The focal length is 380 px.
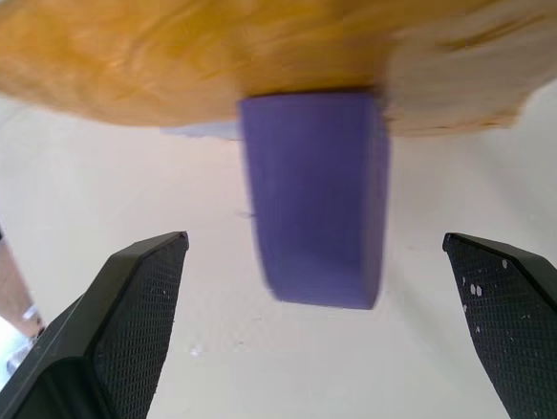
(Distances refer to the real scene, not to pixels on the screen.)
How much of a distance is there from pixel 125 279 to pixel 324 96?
0.171ft

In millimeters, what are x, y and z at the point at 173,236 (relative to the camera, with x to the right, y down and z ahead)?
(-27, 7, 98)

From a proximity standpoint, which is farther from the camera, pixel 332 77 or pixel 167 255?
pixel 167 255

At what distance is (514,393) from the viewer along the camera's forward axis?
0.241ft

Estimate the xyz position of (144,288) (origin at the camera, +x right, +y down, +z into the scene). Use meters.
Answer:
(-0.027, 0.016, 0.076)

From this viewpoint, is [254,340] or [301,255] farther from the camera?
[254,340]

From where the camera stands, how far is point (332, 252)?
0.073 meters

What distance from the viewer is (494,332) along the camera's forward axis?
81mm

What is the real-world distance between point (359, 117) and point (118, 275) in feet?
0.182

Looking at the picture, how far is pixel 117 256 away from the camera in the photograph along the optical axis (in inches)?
3.16

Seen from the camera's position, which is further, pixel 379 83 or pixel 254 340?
pixel 254 340

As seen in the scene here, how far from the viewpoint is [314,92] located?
79mm

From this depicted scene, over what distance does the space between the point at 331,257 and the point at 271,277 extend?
0.015 metres

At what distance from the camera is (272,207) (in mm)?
74

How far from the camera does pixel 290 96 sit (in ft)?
0.247

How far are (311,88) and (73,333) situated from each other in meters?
0.064

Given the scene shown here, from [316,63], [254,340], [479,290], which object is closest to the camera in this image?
[316,63]

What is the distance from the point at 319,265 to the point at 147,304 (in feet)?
0.118

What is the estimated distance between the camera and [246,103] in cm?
8.0

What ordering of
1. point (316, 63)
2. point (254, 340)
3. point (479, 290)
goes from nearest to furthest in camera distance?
point (316, 63) → point (479, 290) → point (254, 340)

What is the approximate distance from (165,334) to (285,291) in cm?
3.0

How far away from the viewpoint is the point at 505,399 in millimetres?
76

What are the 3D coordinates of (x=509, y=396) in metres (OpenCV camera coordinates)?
(0.047, 0.038, 0.075)
